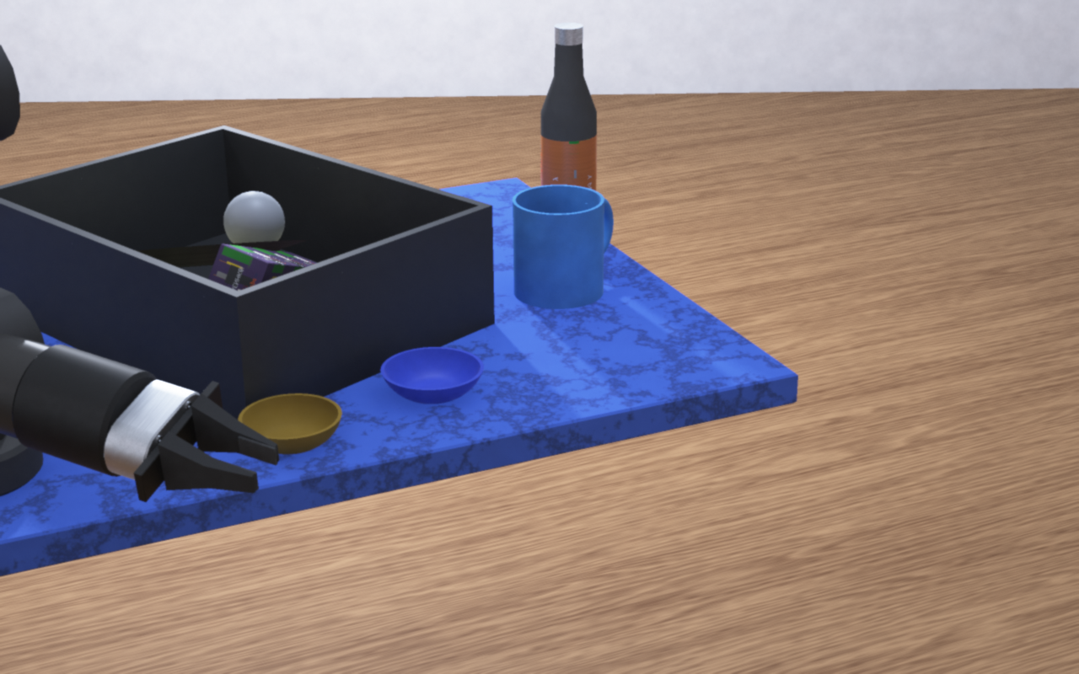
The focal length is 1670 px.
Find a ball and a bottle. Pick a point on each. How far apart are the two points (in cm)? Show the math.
Ball: at (254, 218), depth ≈ 154.5 cm
Bottle: at (568, 116), depth ≈ 174.5 cm
Gap across the image ≈ 31.8 cm
Depth gap = 174.5 - 154.5 = 20.0 cm
Distance = √(gap across the image² + depth gap²) = √(31.8² + 20.0²) = 37.6 cm
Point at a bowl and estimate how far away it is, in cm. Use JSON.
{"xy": [293, 420], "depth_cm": 139.7}
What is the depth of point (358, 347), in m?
1.47
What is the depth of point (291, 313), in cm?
140.1
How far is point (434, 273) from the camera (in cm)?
152.0
